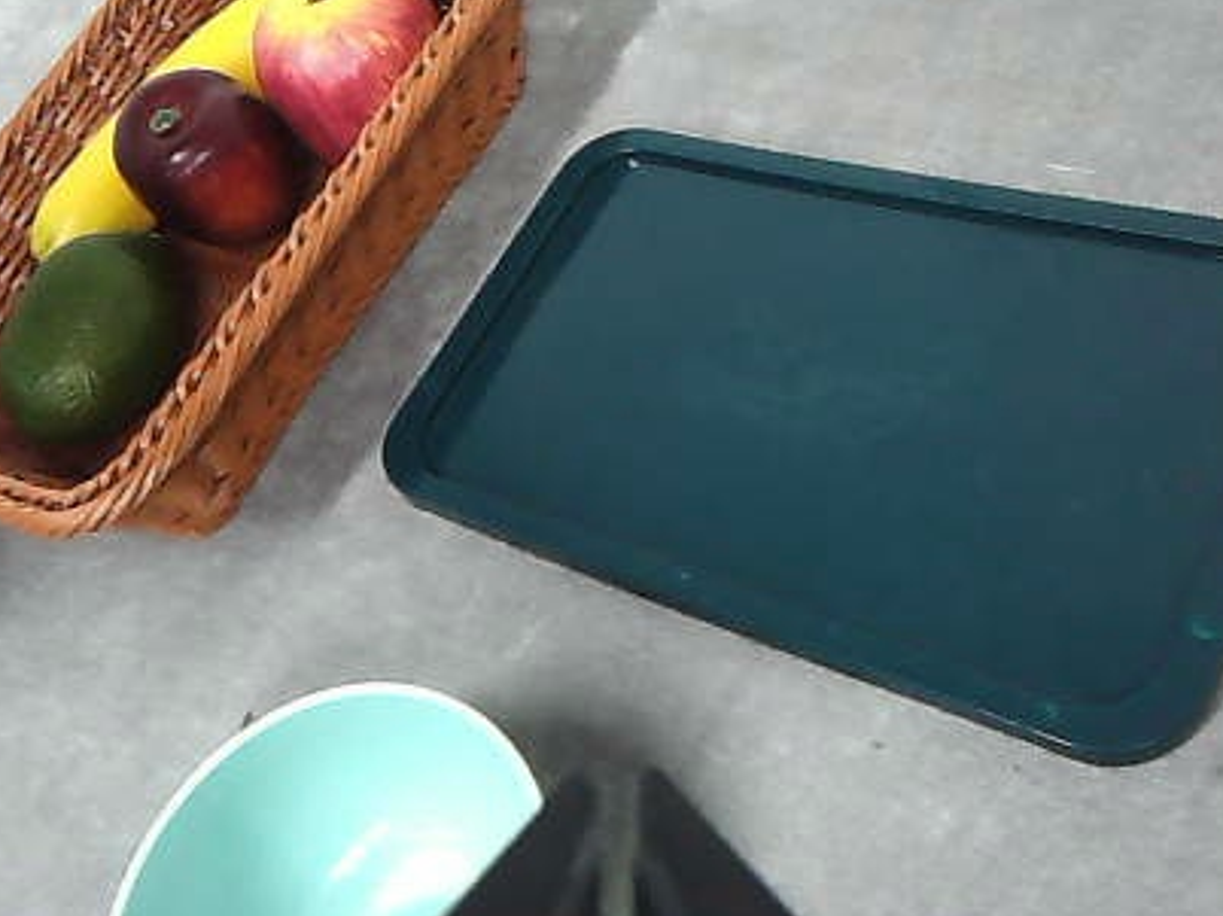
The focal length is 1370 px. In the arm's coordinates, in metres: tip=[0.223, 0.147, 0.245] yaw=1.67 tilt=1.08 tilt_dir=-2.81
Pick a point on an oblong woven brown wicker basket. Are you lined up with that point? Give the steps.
Oblong woven brown wicker basket: pixel (324, 217)
Spot straight below the gripper: below the picture
Offset right in the picture: about -0.157 m
Offset up in the picture: about 0.289 m
Picture right, in the arm's axes = (cos(yaw), sin(yaw)) = (cos(1.67), sin(1.67)) = (-0.099, 0.995)
Picture up, in the arm's axes = (-sin(yaw), cos(yaw)) = (-0.995, -0.099)
Move = offset right * picture right + offset up * picture up = -0.157 * (-0.099, 0.995) + 0.289 * (-0.995, -0.099) = (-0.272, -0.185) m
Goal = tip + move = (0.223, 0.147) + (-0.272, -0.185) = (-0.049, -0.038) m
Length of the move = sqrt((-0.272)^2 + (-0.185)^2) = 0.329 m
Lined up (within 0.02 m)? 0.329 >= 0.02, so no
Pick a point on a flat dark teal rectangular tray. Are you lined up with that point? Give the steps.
Flat dark teal rectangular tray: pixel (886, 418)
Spot straight below the gripper: below the picture
Offset right in the picture: about 0.001 m
Offset up in the picture: about 0.209 m
Picture right, in the arm's axes = (cos(yaw), sin(yaw)) = (cos(1.67), sin(1.67)) = (-0.099, 0.995)
Picture up, in the arm's axes = (-sin(yaw), cos(yaw)) = (-0.995, -0.099)
Move = offset right * picture right + offset up * picture up = 0.001 * (-0.099, 0.995) + 0.209 * (-0.995, -0.099) = (-0.208, -0.020) m
Goal = tip + move = (0.223, 0.147) + (-0.208, -0.020) = (0.015, 0.127) m
Length of the move = sqrt((-0.208)^2 + (-0.020)^2) = 0.209 m
Lined up (within 0.02 m)? 0.209 >= 0.02, so no
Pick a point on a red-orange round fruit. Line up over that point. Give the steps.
Red-orange round fruit: pixel (345, 44)
Spot straight below the gripper: below the picture
Offset right in the picture: about -0.154 m
Offset up in the picture: about 0.366 m
Picture right, in the arm's axes = (cos(yaw), sin(yaw)) = (cos(1.67), sin(1.67)) = (-0.099, 0.995)
Picture up, in the arm's axes = (-sin(yaw), cos(yaw)) = (-0.995, -0.099)
Move = offset right * picture right + offset up * picture up = -0.154 * (-0.099, 0.995) + 0.366 * (-0.995, -0.099) = (-0.349, -0.189) m
Goal = tip + move = (0.223, 0.147) + (-0.349, -0.189) = (-0.126, -0.042) m
Length of the move = sqrt((-0.349)^2 + (-0.189)^2) = 0.397 m
Lined up already (within 0.02 m)? 0.397 >= 0.02, so no
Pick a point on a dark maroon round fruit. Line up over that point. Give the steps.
Dark maroon round fruit: pixel (208, 153)
Spot straight below the gripper: below the picture
Offset right in the picture: about -0.211 m
Offset up in the picture: about 0.344 m
Picture right, in the arm's axes = (cos(yaw), sin(yaw)) = (cos(1.67), sin(1.67)) = (-0.099, 0.995)
Picture up, in the arm's axes = (-sin(yaw), cos(yaw)) = (-0.995, -0.099)
Move = offset right * picture right + offset up * picture up = -0.211 * (-0.099, 0.995) + 0.344 * (-0.995, -0.099) = (-0.321, -0.244) m
Goal = tip + move = (0.223, 0.147) + (-0.321, -0.244) = (-0.098, -0.097) m
Length of the move = sqrt((-0.321)^2 + (-0.244)^2) = 0.403 m
Lined up already (within 0.02 m)? 0.403 >= 0.02, so no
